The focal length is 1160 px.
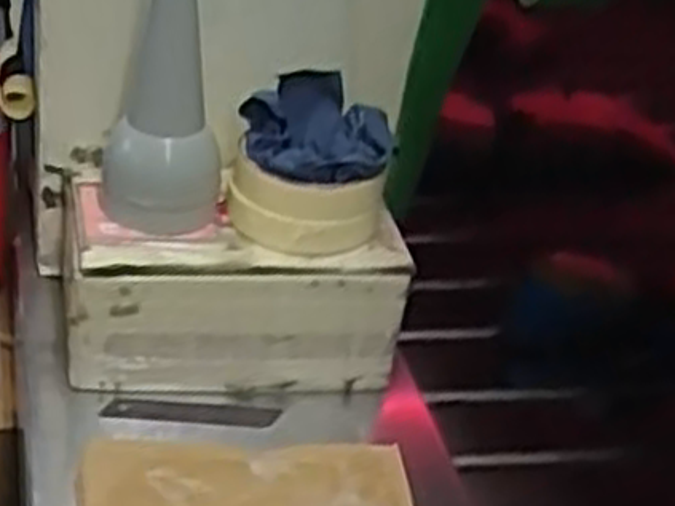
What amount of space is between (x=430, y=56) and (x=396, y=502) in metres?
0.288

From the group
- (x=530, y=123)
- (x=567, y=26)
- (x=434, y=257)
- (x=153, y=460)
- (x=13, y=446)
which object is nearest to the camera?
(x=153, y=460)

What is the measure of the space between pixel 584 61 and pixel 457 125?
31.4cm

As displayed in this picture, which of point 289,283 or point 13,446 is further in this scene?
point 13,446

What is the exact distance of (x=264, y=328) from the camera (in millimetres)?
673

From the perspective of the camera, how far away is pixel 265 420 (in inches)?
26.71

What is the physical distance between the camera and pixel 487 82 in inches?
50.80

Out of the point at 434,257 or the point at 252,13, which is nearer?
the point at 252,13

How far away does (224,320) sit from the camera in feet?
2.177

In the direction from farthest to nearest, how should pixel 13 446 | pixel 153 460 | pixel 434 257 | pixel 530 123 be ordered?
1. pixel 530 123
2. pixel 434 257
3. pixel 13 446
4. pixel 153 460

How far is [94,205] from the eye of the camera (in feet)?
2.238

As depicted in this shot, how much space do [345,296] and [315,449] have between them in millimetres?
91

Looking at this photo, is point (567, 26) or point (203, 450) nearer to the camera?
point (203, 450)

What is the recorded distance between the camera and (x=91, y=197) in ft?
2.272

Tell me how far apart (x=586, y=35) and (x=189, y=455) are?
0.788 meters

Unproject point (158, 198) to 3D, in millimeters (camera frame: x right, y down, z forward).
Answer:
(-103, -31, 665)

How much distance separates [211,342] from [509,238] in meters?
0.416

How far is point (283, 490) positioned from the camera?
24.17 inches

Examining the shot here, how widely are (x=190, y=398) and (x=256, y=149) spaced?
15.3 centimetres

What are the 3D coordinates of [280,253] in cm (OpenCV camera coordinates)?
(-3.3, 0.0, 66.3)

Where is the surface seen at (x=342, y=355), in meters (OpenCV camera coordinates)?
(0.002, 0.061, 0.696)

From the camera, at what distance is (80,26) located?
30.25 inches

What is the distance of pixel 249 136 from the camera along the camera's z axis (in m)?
0.685
